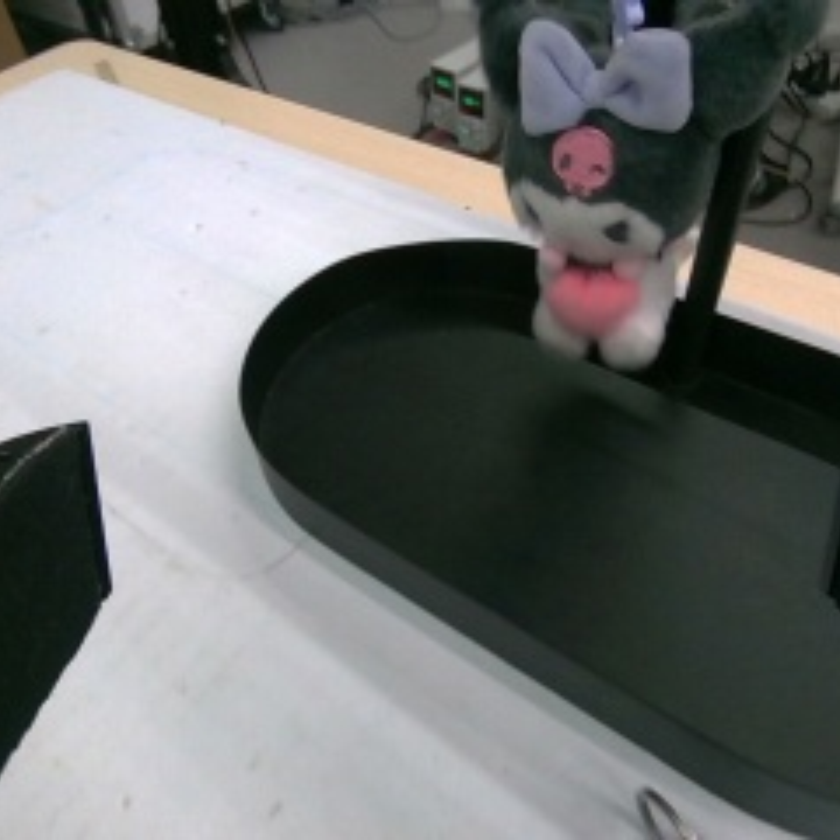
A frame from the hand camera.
Q: Judging by the image, how wide do you think the pink heart is?
A: 23 millimeters
